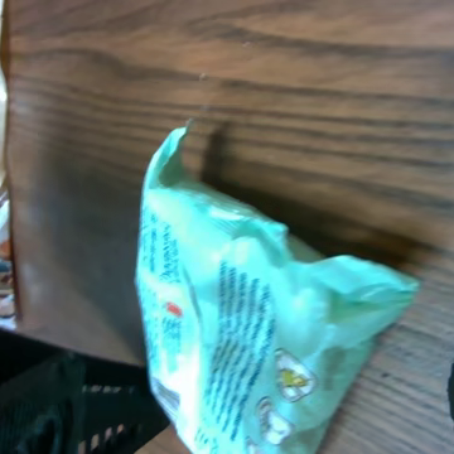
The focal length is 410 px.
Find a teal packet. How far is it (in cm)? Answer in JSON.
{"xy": [267, 314], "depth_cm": 9.5}
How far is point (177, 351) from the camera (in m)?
0.122
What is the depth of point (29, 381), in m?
0.076
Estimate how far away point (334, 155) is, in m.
0.102
